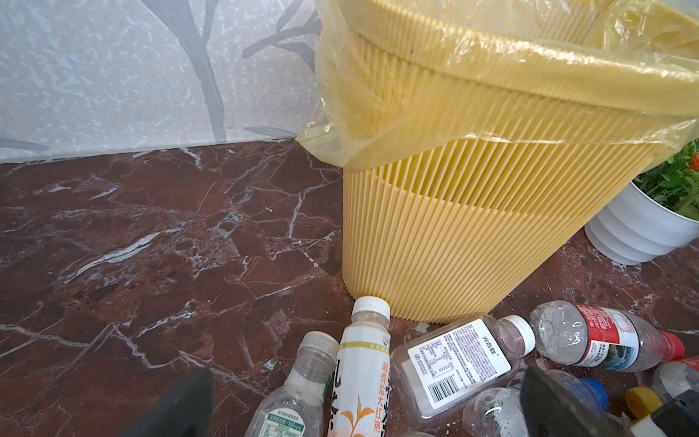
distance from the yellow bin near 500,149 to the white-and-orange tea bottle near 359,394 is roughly 212mm
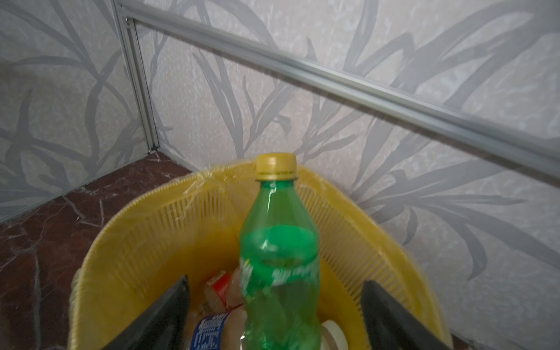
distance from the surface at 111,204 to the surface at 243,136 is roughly 390mm
